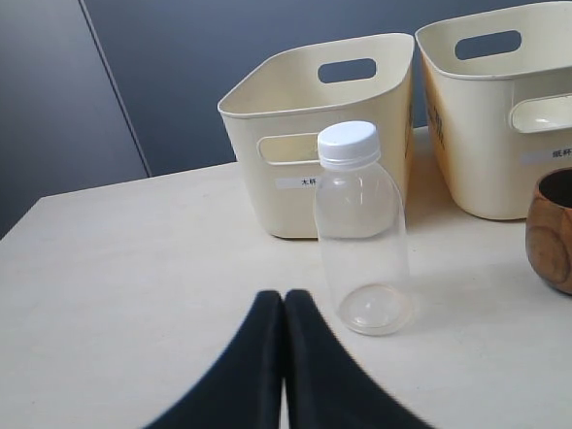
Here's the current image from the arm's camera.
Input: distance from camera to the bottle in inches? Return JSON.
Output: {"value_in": 12.9}
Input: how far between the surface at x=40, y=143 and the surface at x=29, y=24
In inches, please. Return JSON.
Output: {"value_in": 9.6}
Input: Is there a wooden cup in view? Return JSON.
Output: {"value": true}
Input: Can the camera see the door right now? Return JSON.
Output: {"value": false}
